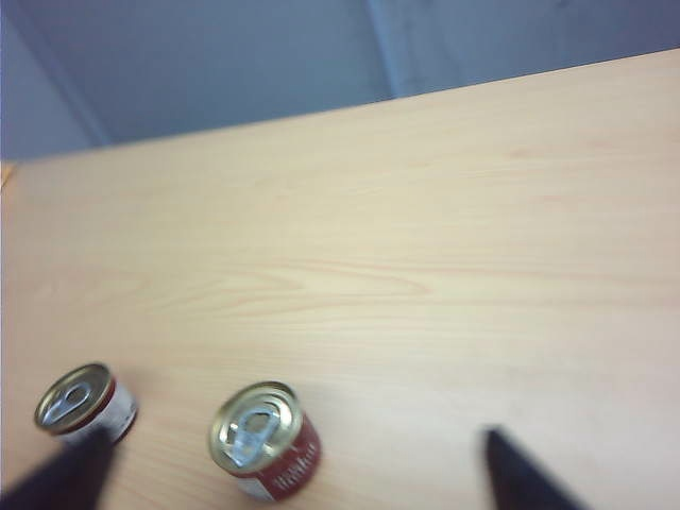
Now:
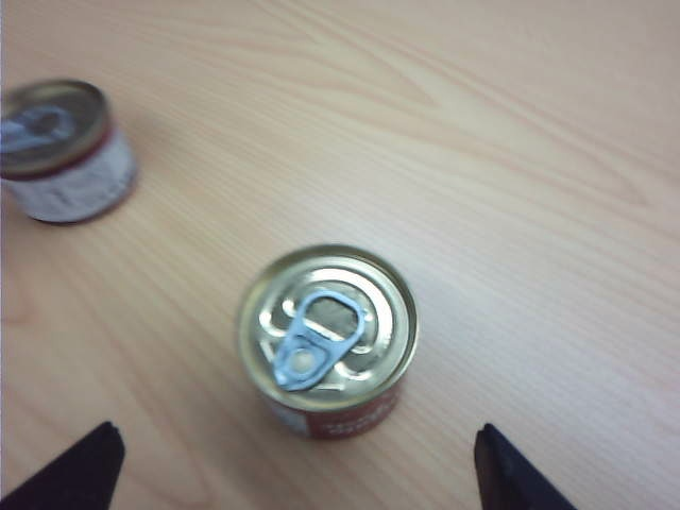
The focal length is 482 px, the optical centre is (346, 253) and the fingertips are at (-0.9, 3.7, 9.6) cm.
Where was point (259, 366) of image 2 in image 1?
[225, 460]
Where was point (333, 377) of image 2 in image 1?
[264, 450]
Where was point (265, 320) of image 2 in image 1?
[224, 439]
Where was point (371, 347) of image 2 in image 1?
[280, 427]
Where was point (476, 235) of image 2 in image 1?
[342, 349]
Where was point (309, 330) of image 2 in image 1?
[248, 434]
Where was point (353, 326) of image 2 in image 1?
[268, 421]
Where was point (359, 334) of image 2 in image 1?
[273, 423]
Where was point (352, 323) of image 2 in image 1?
[268, 420]
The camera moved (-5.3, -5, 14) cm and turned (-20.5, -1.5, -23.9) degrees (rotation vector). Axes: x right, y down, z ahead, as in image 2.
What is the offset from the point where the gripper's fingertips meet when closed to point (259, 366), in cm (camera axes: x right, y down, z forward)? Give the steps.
Same point in image 1: (225, 460)
Lens distortion: small
Without the rotation = (225, 460) rotated by (20.5, 1.5, 23.9) degrees = (211, 222)
Disparity in y = 222 − 366 = -144 px
Pixels from centre = 222 − 253 = -31 px
Depth = (focal length × move down − pixels from centre × move ahead) ÷ disparity = (482 × (-5) − (-31) × 14) ÷ (-144) = (-2410 − (-434)) ÷ (-144) = -1976 ÷ (-144) = 13.7 cm
Right of the camera = (x − centre x) × depth ÷ focal length = (259 − 346) × 13.7 ÷ 482 = -2.5 cm
Down from the camera = (y − centre y) × depth ÷ focal length = (366 − 253) × 13.7 ÷ 482 = 3.2 cm
From the fingertips = (right, down, depth) − fingertips = (-2.5, 3.2, 13.7) − (-0.9, 3.7, 9.6) = (-1.6, -0.5, 4.1) cm
Would the fingertips close on that exact spot? no
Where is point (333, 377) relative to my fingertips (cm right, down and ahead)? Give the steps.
Same point in image 1: (264, 450)
Lens distortion: small
Without the rotation = (264, 450) rotated by (20.5, 1.5, 23.9) degrees = (248, 229)
Disparity in y = 229 − 377 = -148 px
Pixels from centre = 229 − 253 = -24 px
Depth = (focal length × move down − pixels from centre × move ahead) ÷ disparity = (482 × (-5) − (-24) × 14) ÷ (-148) = (-2410 − (-336)) ÷ (-148) = -2074 ÷ (-148) = 14.0 cm
Right of the camera = (x − centre x) × depth ÷ focal length = (333 − 346) × 14.0 ÷ 482 = -0.4 cm
Down from the camera = (y − centre y) × depth ÷ focal length = (377 − 253) × 14.0 ÷ 482 = 3.6 cm
From the fingertips = (right, down, depth) − fingertips = (-0.4, 3.6, 14.0) − (-0.9, 3.7, 9.6) = (0.5, -0.1, 4.4) cm
Would the fingertips close on that exact spot? no
